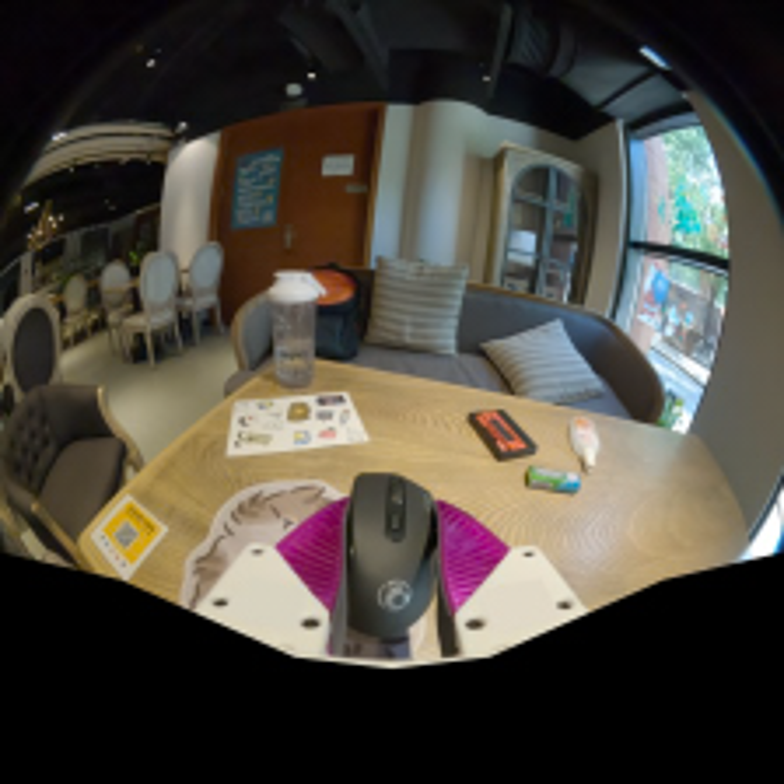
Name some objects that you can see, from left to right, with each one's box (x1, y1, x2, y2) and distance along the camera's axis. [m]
- brown animal print mat: [178, 480, 427, 658], 0.325 m
- gray sofa: [224, 284, 665, 424], 1.139 m
- sticker sheet: [228, 392, 368, 455], 0.516 m
- clear plastic bottle: [270, 273, 326, 388], 0.489 m
- black backpack: [312, 262, 364, 360], 1.289 m
- striped pillow: [364, 256, 469, 354], 1.377 m
- black and red box: [469, 410, 536, 462], 0.503 m
- striped pillow: [480, 318, 606, 402], 1.186 m
- green battery: [525, 466, 581, 494], 0.399 m

